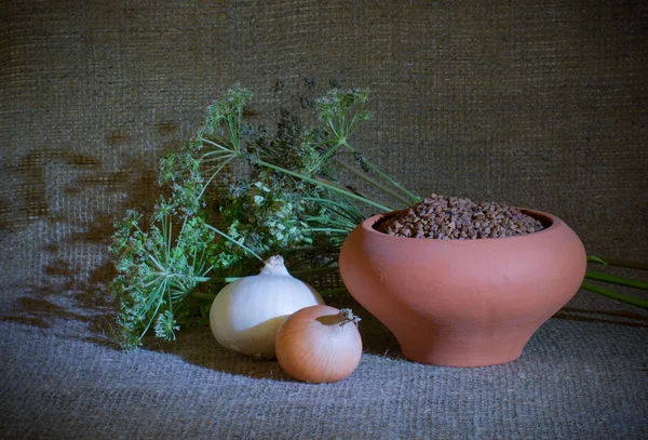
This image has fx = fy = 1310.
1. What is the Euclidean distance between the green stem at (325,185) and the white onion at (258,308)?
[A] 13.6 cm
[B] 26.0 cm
[A]
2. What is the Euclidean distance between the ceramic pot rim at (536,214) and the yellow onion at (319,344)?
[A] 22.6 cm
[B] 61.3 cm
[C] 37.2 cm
[A]
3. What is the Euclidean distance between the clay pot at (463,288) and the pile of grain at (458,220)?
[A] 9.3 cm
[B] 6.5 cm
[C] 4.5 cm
[B]
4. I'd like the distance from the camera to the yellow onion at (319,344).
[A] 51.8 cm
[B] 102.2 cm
[B]
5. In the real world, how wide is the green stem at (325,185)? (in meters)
0.004 m
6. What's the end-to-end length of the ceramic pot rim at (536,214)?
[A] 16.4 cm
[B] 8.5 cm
[A]
